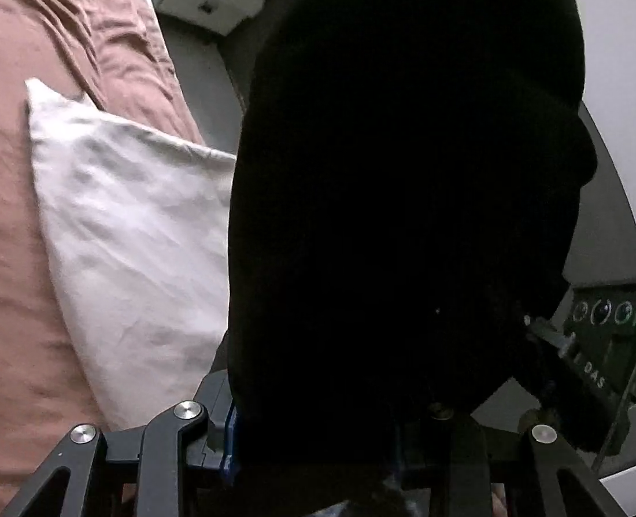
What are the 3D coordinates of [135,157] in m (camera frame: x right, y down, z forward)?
(-0.180, -0.099, 0.308)

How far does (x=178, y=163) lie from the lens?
0.351 metres

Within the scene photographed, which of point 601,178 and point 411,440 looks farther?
point 601,178

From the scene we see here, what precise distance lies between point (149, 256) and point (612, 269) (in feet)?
3.805

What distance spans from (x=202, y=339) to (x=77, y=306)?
111 millimetres

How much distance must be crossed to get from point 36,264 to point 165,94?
0.306 meters

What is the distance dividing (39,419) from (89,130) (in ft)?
0.838

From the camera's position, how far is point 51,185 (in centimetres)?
23.0

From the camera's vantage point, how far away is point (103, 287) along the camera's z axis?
9.48 inches

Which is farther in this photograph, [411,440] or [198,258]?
[198,258]

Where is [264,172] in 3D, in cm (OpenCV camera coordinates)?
(-1.1, -1.7, 6.8)

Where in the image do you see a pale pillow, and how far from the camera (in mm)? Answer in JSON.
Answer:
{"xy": [135, 225], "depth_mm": 288}

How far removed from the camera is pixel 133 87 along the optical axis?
0.378m

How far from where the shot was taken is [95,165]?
0.878 ft

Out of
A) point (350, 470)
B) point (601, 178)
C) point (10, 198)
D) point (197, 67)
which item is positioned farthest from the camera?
point (197, 67)

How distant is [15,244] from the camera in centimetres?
21.8

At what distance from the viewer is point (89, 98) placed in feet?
1.003

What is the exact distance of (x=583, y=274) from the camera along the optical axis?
2.829 ft

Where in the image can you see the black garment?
[401, 150]
